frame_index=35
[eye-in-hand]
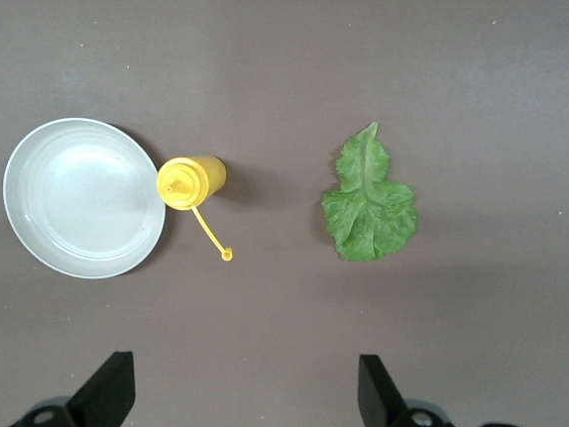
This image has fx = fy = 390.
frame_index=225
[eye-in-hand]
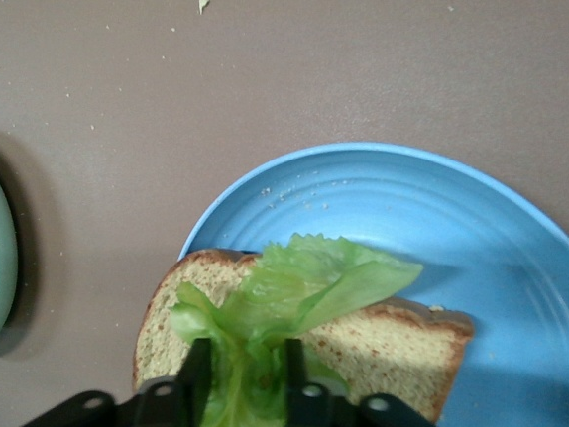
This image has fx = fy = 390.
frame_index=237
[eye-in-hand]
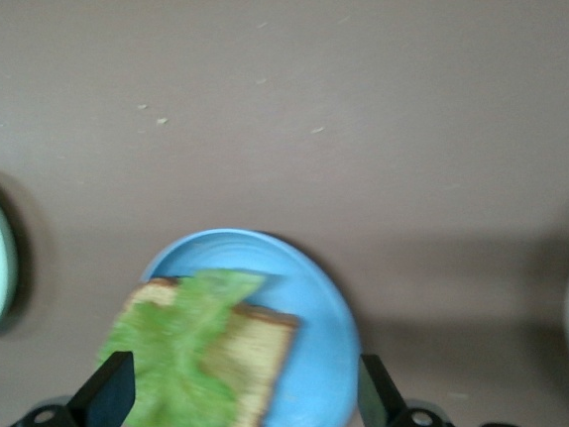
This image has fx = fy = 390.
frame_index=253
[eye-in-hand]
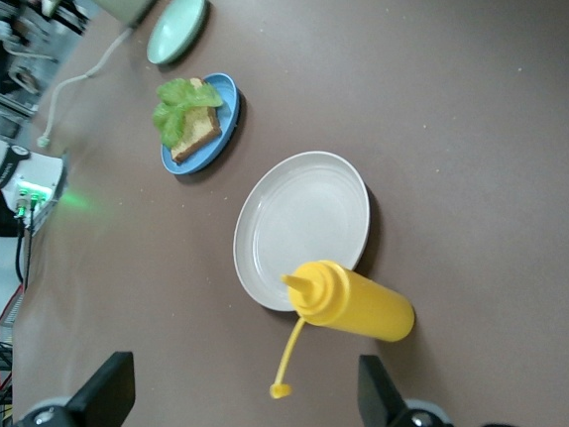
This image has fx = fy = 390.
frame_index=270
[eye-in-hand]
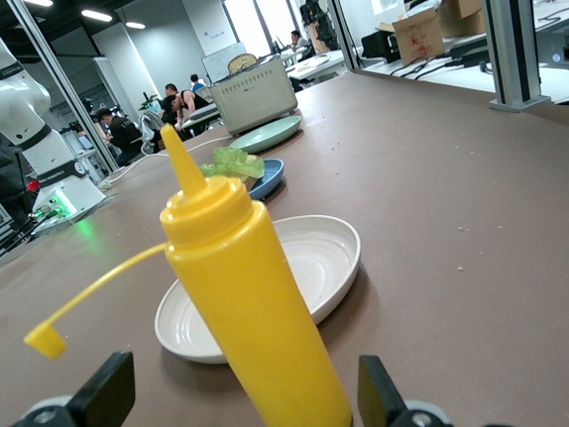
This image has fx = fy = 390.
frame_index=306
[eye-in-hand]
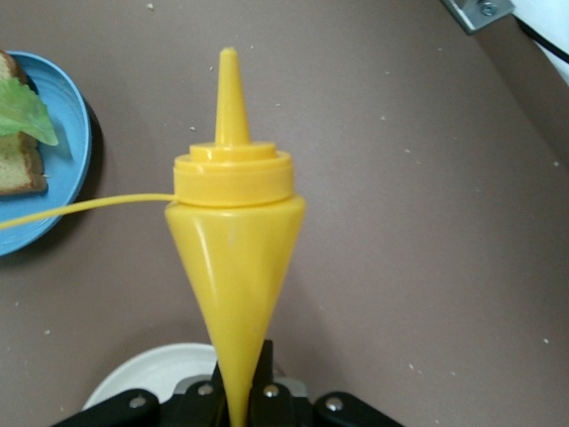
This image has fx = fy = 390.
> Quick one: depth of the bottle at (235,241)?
Roughly 10.9 cm
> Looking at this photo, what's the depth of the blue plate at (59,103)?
Roughly 36.7 cm
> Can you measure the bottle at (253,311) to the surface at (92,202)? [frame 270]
Roughly 109.9 cm
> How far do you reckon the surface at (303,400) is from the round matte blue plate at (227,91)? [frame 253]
Roughly 50.7 cm
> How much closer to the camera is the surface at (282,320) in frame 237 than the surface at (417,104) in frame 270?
46.9 cm
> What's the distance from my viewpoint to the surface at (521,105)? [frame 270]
Roughly 52.0 cm
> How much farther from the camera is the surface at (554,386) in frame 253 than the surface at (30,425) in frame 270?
18.6 cm
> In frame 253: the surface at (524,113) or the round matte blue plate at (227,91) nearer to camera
The surface at (524,113)
